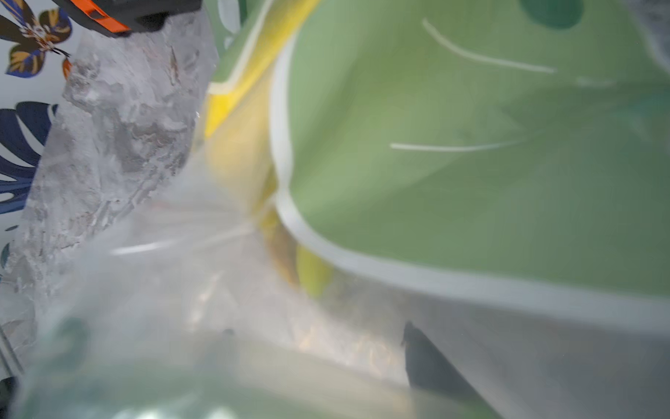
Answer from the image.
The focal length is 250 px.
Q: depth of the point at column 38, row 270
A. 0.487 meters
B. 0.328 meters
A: B
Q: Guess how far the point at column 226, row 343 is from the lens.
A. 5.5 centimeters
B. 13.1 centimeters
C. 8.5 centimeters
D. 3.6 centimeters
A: C
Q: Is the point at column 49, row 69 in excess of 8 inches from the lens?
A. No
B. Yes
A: B
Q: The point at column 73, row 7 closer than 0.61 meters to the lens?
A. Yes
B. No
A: A
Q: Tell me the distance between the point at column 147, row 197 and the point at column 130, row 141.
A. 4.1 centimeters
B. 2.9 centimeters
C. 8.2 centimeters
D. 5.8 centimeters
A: C
